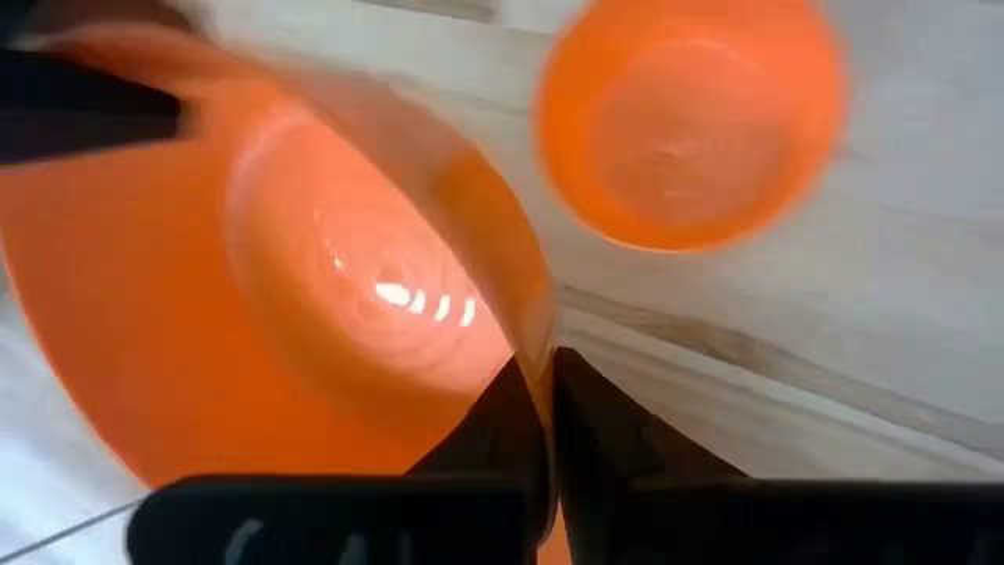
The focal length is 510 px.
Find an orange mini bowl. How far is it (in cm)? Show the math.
Location: (692, 101)
Edge pixels: (538, 125), (840, 125)
Span in pixels = 840 − 538 = 302 px
Physical span ≈ 13.6 cm
Depth = focal length × physical span ÷ span in pixels = 510 × 13.6 ÷ 302 = 23.0 cm
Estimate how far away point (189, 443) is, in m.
0.13
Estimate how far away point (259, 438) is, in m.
0.14
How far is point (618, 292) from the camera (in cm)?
26.2
